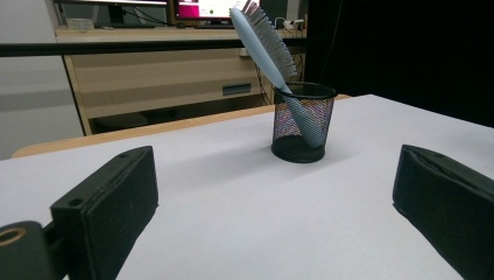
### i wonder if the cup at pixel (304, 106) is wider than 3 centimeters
yes

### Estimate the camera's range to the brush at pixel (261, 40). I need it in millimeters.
around 304 millimeters

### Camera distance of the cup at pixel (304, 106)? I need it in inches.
around 12.8 inches

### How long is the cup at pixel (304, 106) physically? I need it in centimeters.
around 12.7 centimeters

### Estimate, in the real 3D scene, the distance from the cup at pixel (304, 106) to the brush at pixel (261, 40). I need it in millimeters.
around 98 millimeters

